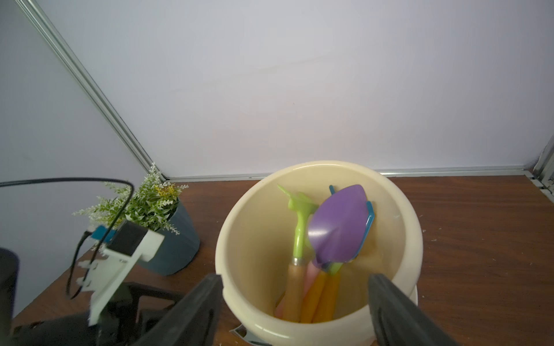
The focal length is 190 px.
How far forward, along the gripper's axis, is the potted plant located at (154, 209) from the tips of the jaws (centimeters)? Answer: 24 centimeters
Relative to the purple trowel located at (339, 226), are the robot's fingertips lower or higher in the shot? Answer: lower
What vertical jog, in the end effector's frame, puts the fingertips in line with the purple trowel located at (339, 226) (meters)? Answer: 0.09 meters down
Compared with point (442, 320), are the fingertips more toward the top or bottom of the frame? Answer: top
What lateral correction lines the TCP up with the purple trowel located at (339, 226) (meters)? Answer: 0.07 meters right
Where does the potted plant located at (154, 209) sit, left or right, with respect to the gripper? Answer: left
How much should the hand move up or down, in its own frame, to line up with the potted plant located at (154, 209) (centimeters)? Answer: 13 centimeters down
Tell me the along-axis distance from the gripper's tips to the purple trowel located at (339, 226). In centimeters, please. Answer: 14 centimeters
